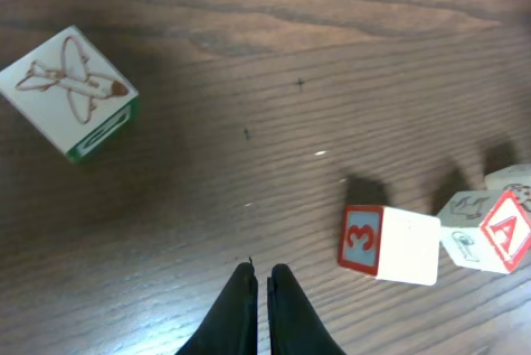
### In the real world, how wide is the whitish block located at 390,235?
1.1 inches.

### Depth to the whitish block located at 390,235, please.
5.9 inches.

### How long is it, the whitish block located at 390,235?
1.6 inches.

